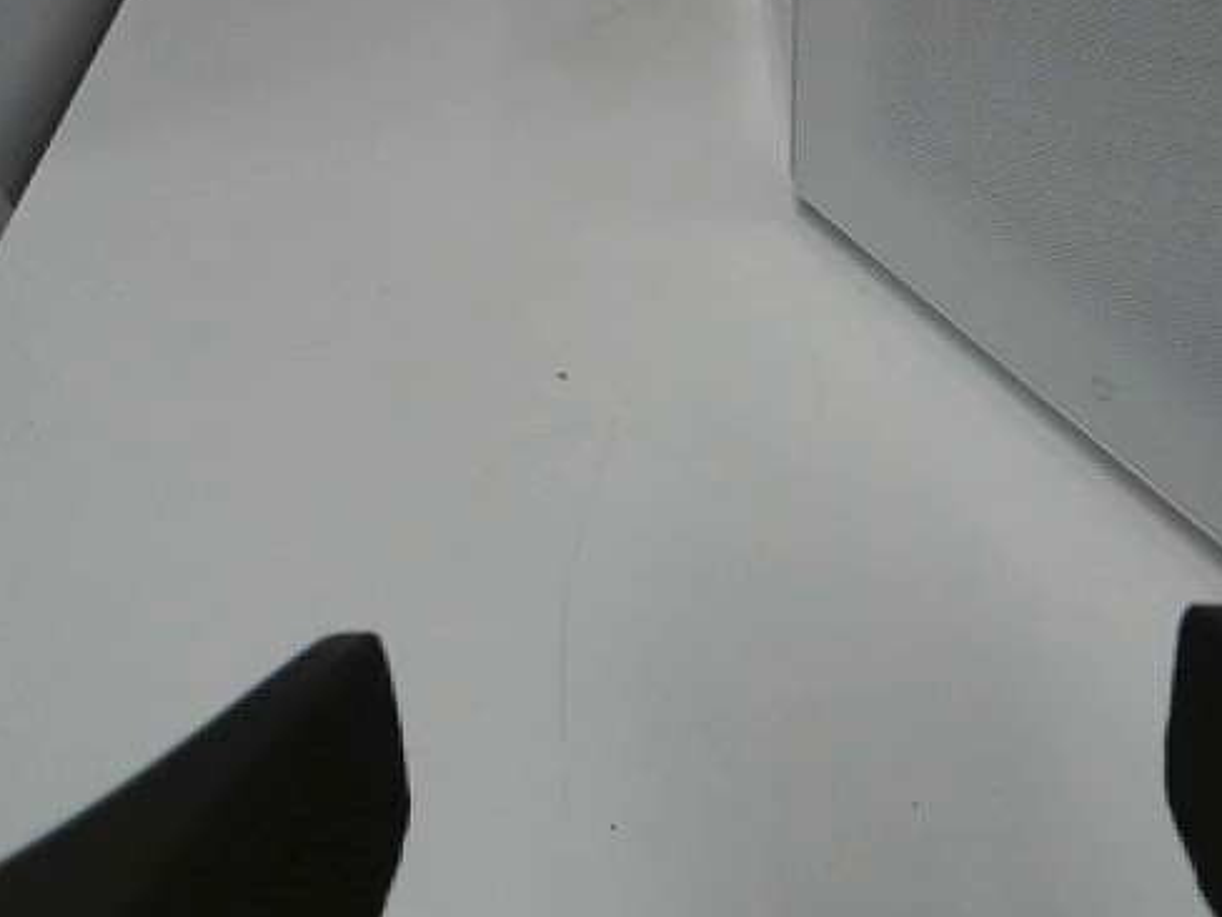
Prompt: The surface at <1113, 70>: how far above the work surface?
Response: Its height is 16.1 cm.

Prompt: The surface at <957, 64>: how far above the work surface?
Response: It's 12.9 cm up.

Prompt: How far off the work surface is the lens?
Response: The camera is at 36.1 cm.

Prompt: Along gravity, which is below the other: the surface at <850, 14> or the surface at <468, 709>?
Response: It's the surface at <468, 709>.

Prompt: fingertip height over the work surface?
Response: I'd estimate 24.8 cm.

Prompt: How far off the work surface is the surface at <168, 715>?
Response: It's 0.0 cm up.

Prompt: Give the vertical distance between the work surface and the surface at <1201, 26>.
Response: Its height is 18.7 cm.

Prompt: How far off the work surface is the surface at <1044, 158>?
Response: Its height is 11.9 cm.

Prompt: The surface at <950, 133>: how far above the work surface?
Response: Its height is 10.2 cm.

